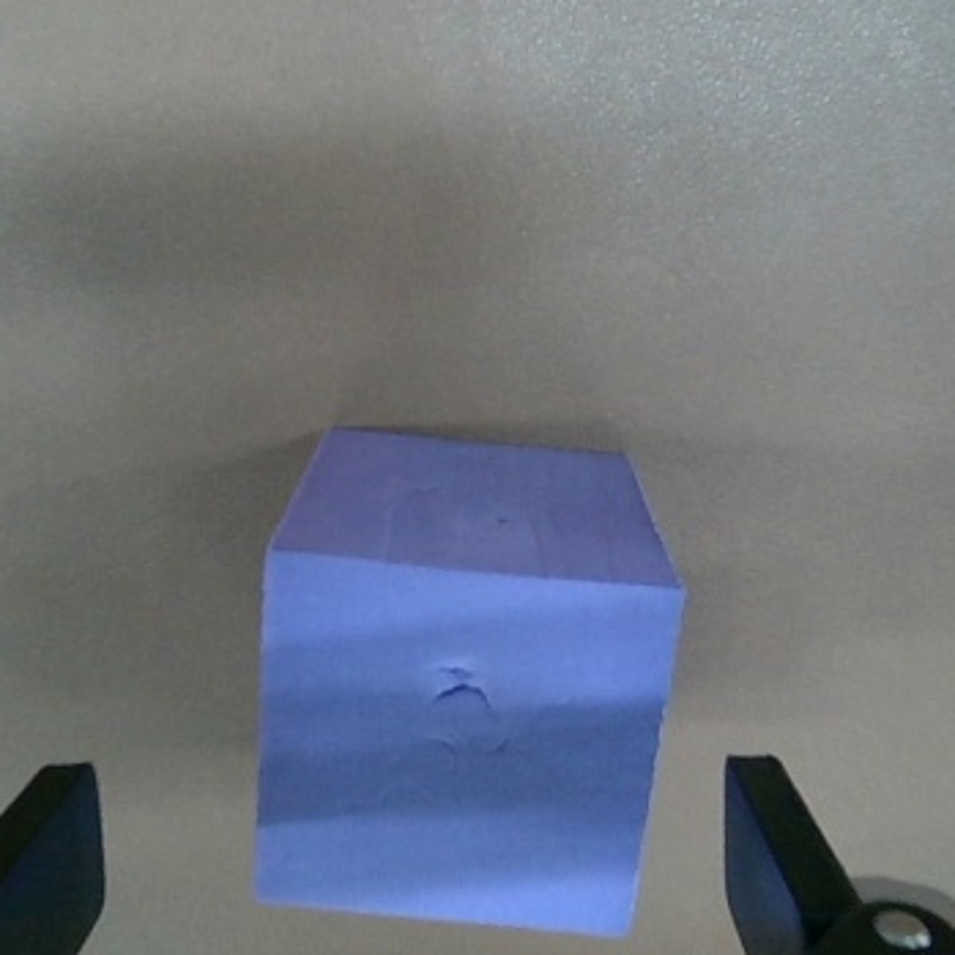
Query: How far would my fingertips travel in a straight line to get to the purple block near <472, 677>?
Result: 0.02 metres
